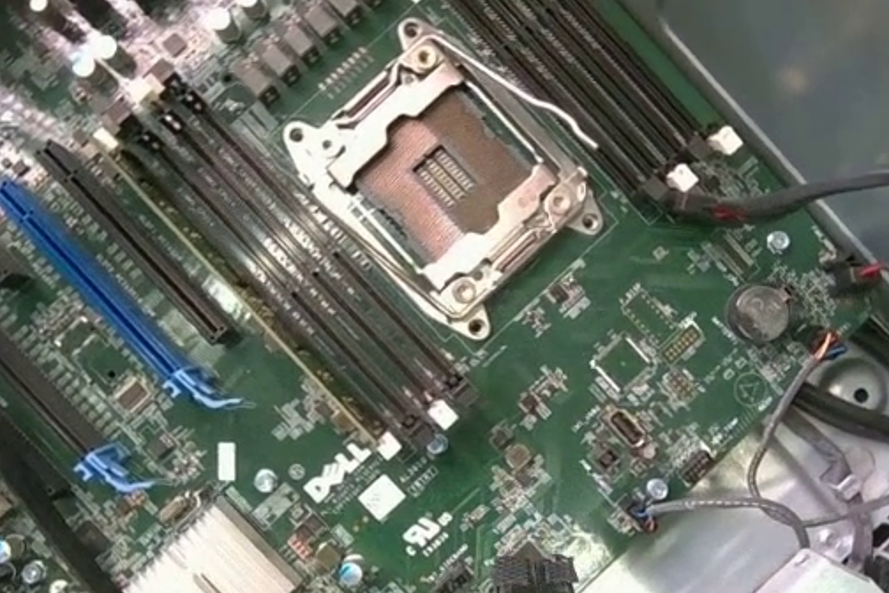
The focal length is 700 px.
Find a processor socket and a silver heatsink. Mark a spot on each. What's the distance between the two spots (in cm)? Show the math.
Processor socket: pixel (438, 172), depth ≈ 24.9 cm
Silver heatsink: pixel (219, 579), depth ≈ 23.8 cm
Offset in the image plane ≈ 16.1 cm
Depth offset = 24.9 - 23.8 = 1.1 cm
Total distance = √(offset in the image plane² + depth offset²) = √(16.1² + 1.1²) = 16.1 cm
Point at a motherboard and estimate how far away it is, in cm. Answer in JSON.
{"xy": [325, 295], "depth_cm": 24.4}
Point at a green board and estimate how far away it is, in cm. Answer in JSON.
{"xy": [611, 323], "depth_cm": 25.3}
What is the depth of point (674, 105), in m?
0.249
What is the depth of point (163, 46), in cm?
24.6
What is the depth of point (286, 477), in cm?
24.9
